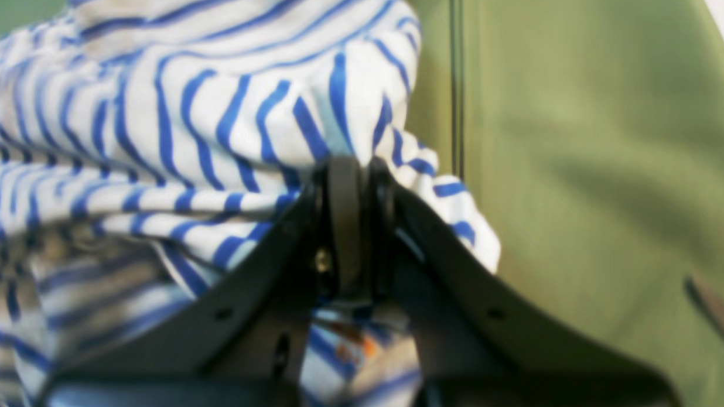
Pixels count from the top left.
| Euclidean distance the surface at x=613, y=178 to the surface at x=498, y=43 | 9.8 cm |
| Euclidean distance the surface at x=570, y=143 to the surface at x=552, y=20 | 8.3 cm |
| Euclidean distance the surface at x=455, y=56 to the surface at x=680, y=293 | 16.2 cm |
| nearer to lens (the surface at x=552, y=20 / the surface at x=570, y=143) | the surface at x=570, y=143 |
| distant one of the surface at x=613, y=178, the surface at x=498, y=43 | the surface at x=498, y=43 |
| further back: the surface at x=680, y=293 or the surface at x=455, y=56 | the surface at x=455, y=56 |
